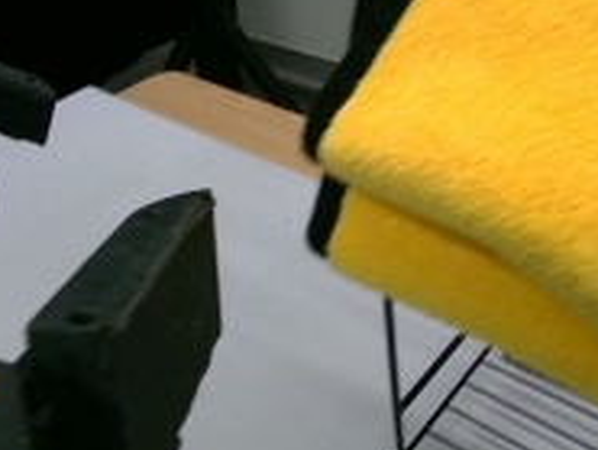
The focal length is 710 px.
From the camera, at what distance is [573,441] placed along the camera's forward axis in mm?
367

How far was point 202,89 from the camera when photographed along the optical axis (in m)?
0.770

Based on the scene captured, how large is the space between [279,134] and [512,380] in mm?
356

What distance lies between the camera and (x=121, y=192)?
1.985 feet

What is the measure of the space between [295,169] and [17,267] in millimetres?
230

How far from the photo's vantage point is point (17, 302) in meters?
0.515

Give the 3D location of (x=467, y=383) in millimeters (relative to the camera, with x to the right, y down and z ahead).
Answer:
(99, 92, 407)

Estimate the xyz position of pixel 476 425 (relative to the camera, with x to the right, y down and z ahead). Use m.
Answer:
(0.099, 0.110, 0.384)

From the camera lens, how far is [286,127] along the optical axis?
2.244 feet

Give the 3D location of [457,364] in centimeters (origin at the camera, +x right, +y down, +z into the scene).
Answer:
(9.6, 8.3, 41.9)

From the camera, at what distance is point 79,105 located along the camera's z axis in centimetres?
73.8

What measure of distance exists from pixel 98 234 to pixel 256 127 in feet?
0.647

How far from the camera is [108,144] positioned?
26.37 inches

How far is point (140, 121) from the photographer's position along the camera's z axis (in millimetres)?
697

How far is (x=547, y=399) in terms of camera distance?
0.390 metres
